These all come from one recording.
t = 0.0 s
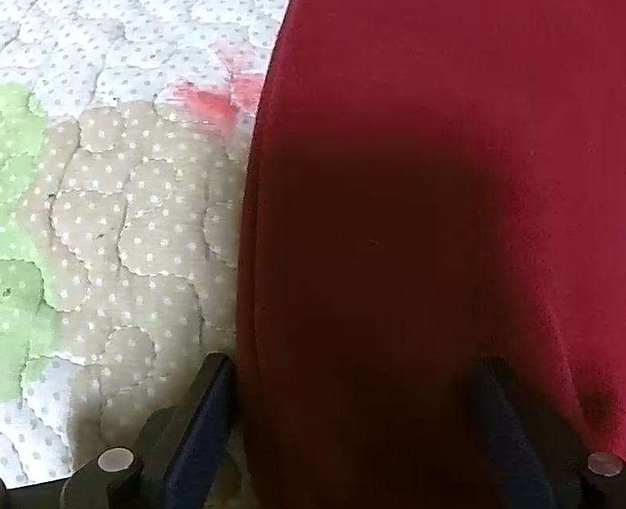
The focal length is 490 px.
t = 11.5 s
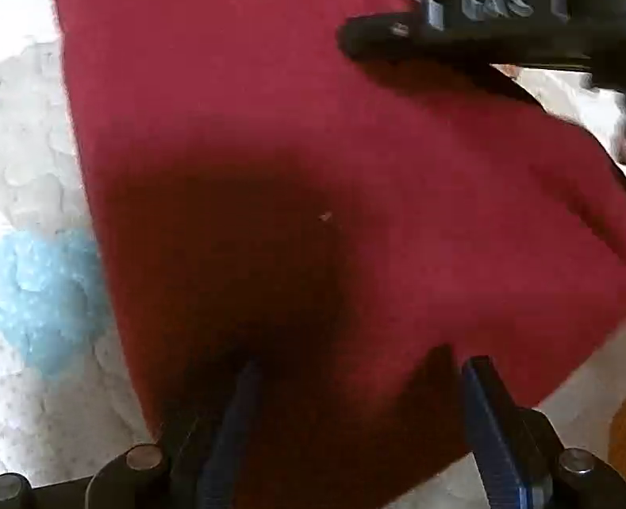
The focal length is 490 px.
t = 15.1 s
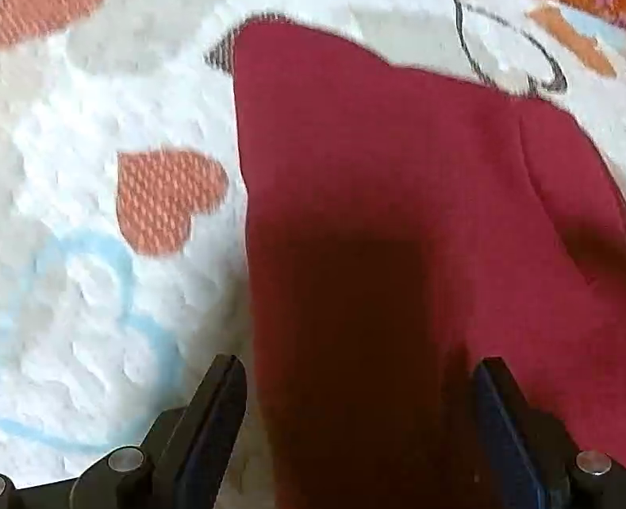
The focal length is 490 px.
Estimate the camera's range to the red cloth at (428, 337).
14.0 centimeters

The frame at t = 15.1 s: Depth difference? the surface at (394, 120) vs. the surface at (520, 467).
10.0 centimeters

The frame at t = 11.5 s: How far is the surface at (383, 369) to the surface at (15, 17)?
25.4 centimeters

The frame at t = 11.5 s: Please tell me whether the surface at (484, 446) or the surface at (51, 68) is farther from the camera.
The surface at (51, 68)

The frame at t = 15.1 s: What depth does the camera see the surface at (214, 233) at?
22.4 centimeters

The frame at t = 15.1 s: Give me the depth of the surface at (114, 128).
23.7 centimeters

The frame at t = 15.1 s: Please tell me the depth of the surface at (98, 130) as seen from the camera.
23.4 centimeters

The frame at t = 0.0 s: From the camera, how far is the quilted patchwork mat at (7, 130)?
13.0 centimeters

